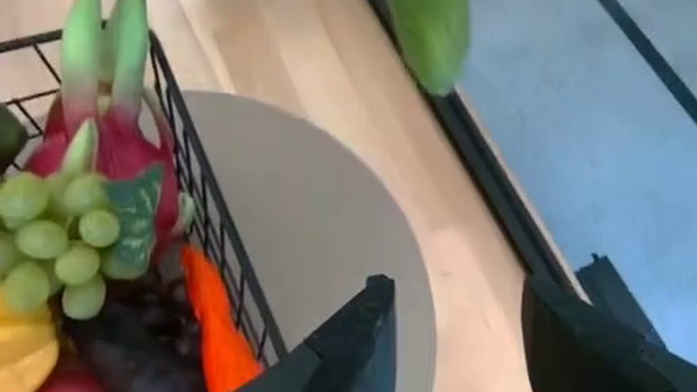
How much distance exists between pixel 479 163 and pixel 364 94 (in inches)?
4.82

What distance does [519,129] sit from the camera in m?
1.431

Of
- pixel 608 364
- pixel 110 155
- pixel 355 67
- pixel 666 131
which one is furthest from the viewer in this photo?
pixel 666 131

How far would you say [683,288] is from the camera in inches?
48.02

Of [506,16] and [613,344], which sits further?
[506,16]

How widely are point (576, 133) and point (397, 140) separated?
1.201m

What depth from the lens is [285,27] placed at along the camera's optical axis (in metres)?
0.490

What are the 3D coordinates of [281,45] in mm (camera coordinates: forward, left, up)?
(478, 61, 138)

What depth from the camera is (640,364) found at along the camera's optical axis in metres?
0.063

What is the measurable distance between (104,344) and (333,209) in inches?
7.50

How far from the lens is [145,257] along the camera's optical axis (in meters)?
0.263

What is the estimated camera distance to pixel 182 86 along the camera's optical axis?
1.462 feet

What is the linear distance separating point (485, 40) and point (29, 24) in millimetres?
1388

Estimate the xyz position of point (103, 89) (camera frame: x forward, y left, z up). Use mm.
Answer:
(282, 129, 56)

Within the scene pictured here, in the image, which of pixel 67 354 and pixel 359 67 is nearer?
pixel 67 354

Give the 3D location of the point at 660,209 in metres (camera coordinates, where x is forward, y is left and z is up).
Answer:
(1.340, -0.886, -0.035)

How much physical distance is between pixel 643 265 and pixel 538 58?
73.0 cm

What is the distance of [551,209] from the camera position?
1307 mm

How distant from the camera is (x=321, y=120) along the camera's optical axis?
1.450 feet

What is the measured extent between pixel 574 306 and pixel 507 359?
297 millimetres

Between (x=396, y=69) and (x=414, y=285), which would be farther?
(x=396, y=69)

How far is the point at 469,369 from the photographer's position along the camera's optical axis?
0.350 meters

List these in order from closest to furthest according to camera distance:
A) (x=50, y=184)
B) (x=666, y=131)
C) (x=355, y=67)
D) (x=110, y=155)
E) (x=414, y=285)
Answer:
1. (x=50, y=184)
2. (x=110, y=155)
3. (x=414, y=285)
4. (x=355, y=67)
5. (x=666, y=131)
